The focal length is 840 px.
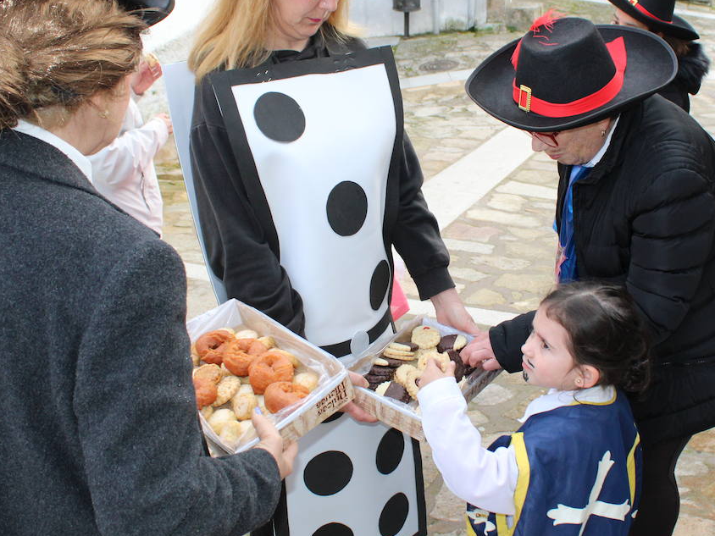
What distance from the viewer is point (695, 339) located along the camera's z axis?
7.21 ft

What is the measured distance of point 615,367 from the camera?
76.1 inches

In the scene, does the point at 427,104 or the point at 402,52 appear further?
the point at 402,52

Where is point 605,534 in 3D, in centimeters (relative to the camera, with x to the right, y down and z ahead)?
(60, 65, 202)

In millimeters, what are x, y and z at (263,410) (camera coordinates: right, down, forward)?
(-227, 348, 2080)

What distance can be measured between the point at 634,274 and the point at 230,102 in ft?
3.61

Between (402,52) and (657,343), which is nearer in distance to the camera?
(657,343)

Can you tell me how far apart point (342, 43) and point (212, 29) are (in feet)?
1.25

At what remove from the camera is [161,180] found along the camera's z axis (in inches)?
290

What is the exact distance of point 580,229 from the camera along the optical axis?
86.8 inches

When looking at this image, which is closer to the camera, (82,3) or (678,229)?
(82,3)

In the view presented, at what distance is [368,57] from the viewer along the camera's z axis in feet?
7.75

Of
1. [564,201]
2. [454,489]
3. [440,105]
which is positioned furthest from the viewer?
[440,105]

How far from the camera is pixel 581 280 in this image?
210 centimetres

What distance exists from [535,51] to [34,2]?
117 centimetres

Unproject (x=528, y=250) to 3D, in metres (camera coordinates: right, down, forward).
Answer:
(1.19, -0.12, 5.77)

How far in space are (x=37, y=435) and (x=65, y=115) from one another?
0.49 meters

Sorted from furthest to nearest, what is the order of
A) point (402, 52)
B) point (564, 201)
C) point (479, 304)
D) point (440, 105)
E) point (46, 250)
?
1. point (402, 52)
2. point (440, 105)
3. point (479, 304)
4. point (564, 201)
5. point (46, 250)

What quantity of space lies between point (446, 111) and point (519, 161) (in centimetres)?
194

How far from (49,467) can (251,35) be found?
1.33 meters

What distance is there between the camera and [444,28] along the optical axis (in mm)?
13627

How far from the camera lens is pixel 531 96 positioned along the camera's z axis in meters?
2.04

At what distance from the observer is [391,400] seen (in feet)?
7.14
